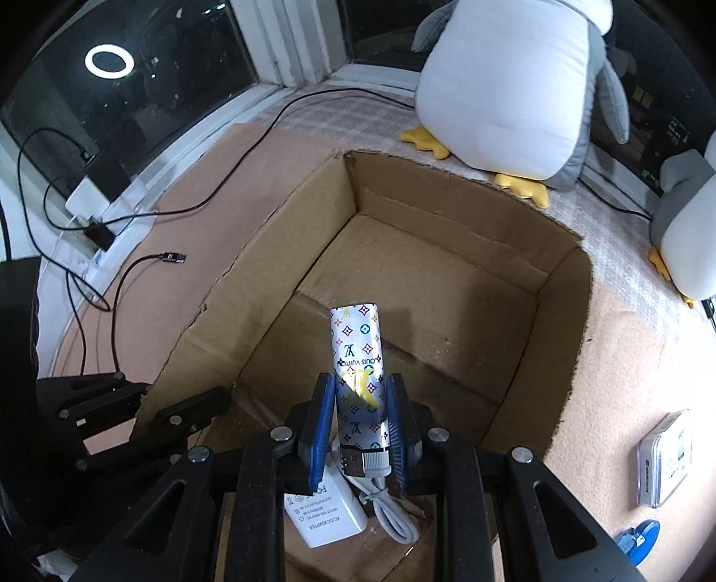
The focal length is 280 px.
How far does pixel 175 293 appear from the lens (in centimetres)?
21.5

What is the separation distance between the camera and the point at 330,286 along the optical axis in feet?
0.615

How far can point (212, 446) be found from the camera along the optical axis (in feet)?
0.514

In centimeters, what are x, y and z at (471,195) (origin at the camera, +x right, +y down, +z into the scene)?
(6.6, -6.8, 14.4)

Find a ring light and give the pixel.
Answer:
(110, 62)

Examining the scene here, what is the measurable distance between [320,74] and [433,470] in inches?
20.69

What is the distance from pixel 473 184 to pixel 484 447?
5.94 inches

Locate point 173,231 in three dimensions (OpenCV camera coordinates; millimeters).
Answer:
(-208, -89, 249)

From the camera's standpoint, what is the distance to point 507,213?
13.7 cm

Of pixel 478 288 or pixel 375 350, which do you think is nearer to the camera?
pixel 375 350

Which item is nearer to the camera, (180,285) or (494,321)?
(494,321)

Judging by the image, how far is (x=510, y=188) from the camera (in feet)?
0.692

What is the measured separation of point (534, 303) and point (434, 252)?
81 millimetres

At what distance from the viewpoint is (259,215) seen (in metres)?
0.233

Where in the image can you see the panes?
(134,72)

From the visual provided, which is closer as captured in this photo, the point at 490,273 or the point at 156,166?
the point at 490,273

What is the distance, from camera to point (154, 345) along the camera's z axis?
199 mm

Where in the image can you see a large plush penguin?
(510, 85)

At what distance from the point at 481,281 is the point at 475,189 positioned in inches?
2.50

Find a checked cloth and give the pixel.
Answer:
[339,112]

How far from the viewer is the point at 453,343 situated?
16.2 centimetres
